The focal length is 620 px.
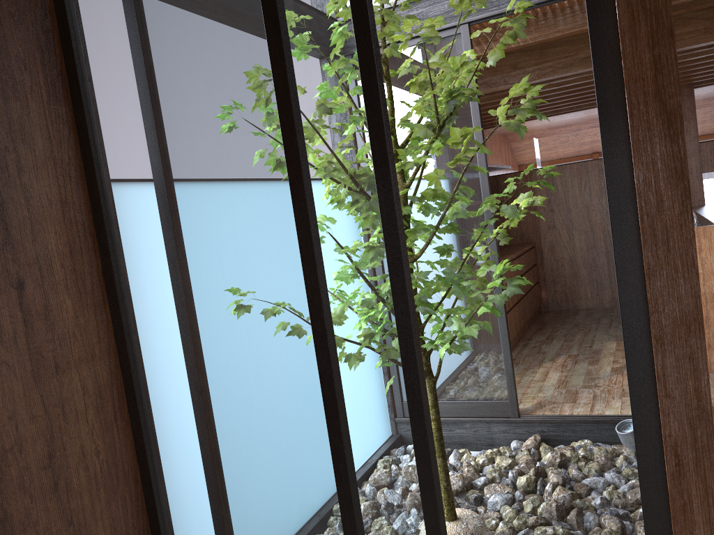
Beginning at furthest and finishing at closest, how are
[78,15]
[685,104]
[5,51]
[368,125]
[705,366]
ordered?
1. [685,104]
2. [78,15]
3. [5,51]
4. [368,125]
5. [705,366]

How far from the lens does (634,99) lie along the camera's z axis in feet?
4.15

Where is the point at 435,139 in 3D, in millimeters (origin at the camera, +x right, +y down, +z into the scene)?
(271, -522, 2452)

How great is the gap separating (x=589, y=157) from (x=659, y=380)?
5555 millimetres

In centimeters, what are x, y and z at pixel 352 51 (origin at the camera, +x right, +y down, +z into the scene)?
(-4, -56, 159)

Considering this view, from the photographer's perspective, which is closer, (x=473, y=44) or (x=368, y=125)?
(x=368, y=125)

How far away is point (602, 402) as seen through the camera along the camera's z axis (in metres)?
3.69

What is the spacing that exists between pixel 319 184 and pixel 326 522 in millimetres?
957

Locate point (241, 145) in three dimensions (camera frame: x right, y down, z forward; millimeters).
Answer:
(-346, -345, 1702)

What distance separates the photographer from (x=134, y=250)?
191cm

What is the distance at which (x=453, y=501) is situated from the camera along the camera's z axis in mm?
2760

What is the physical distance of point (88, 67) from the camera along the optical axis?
1.88 metres

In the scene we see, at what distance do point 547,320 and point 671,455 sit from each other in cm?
505

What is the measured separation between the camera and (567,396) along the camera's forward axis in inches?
153

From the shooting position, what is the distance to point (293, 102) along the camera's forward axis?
1611mm

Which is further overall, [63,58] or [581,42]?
[581,42]

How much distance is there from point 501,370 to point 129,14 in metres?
2.71

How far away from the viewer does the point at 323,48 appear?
1.62m

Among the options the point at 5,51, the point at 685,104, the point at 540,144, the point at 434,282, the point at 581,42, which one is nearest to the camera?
the point at 5,51

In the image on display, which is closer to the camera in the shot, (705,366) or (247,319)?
(705,366)

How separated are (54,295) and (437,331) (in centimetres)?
140

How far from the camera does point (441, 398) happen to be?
3.81m

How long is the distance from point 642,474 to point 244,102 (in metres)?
1.36
